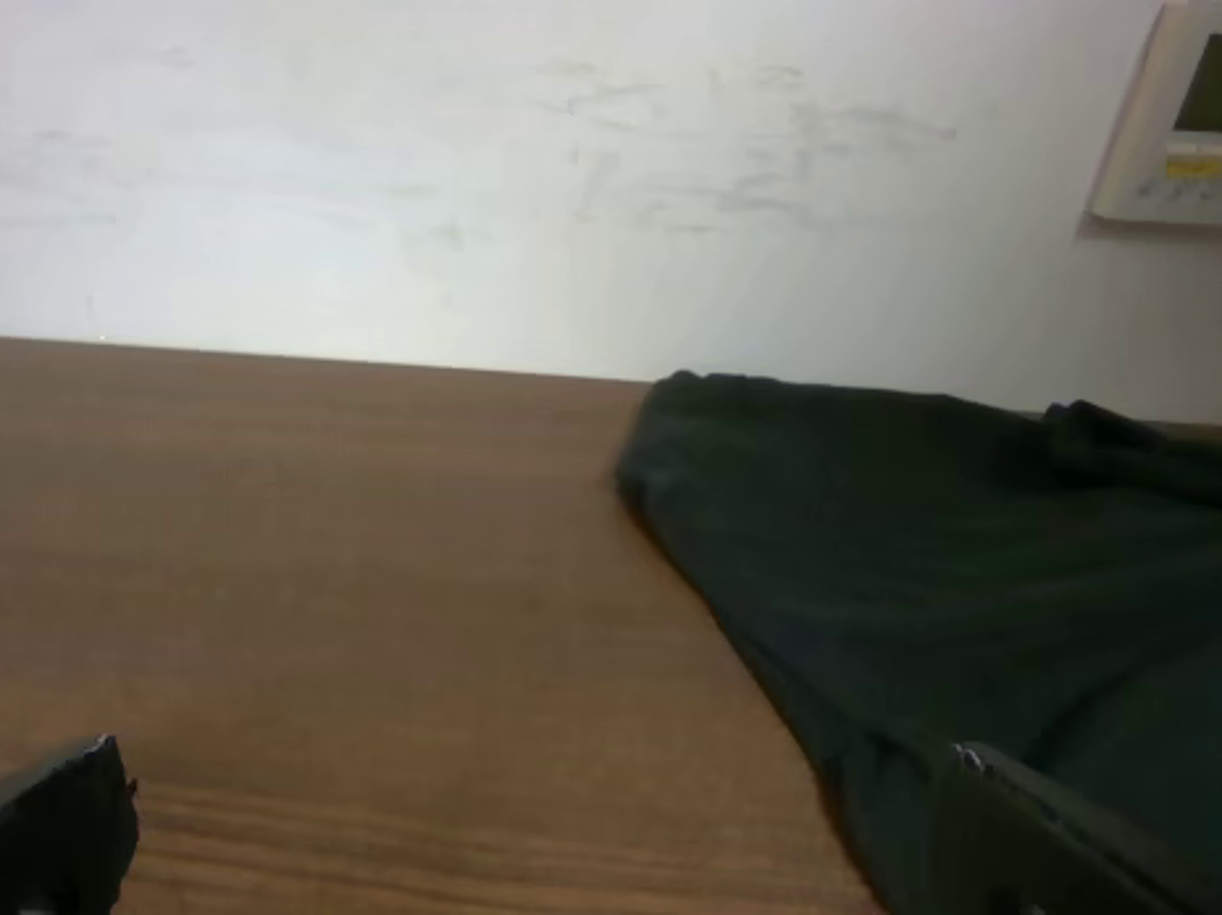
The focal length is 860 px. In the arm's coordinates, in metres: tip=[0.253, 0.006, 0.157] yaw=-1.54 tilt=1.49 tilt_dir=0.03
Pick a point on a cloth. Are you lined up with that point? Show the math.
Cloth: pixel (1070, 590)
Going straight down, the gripper lands: below the image
Gap right in the image ~ 0.246 m
Gap up in the image ~ 0.240 m
Image right, in the arm's axes = (cos(yaw), sin(yaw)) = (cos(-1.54), sin(-1.54)) = (0.031, -1.000)
Image up, in the arm's axes = (-sin(yaw), cos(yaw)) = (1.000, 0.031)
Move = gap right * image right + gap up * image up = 0.246 * (0.031, -1.000) + 0.240 * (1.000, 0.031) = (0.248, -0.239) m
Goal = tip + move = (0.253, 0.006) + (0.248, -0.239) = (0.501, -0.233) m
Distance to move = sqrt(0.248**2 + (-0.239)**2) = 0.344 m
Lined up (within 0.02 m)? 0.344 >= 0.02, so no
